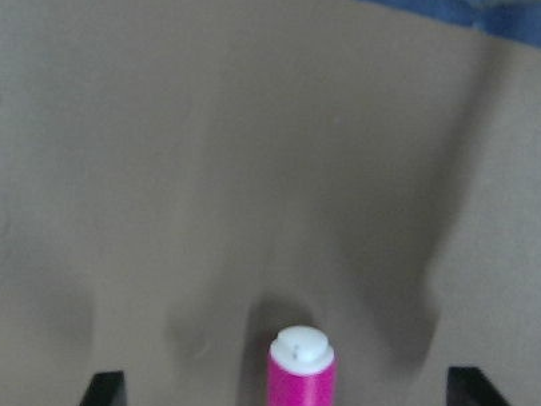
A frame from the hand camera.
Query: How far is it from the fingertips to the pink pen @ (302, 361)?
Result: 0.020 m away.
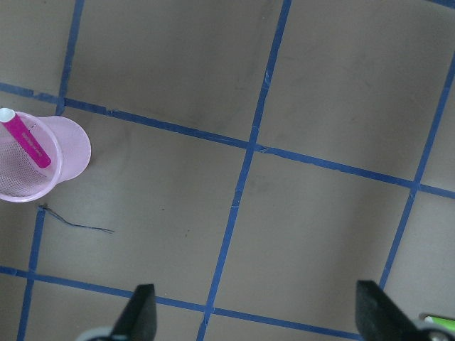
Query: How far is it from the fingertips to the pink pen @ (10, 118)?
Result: 0.275 m away.
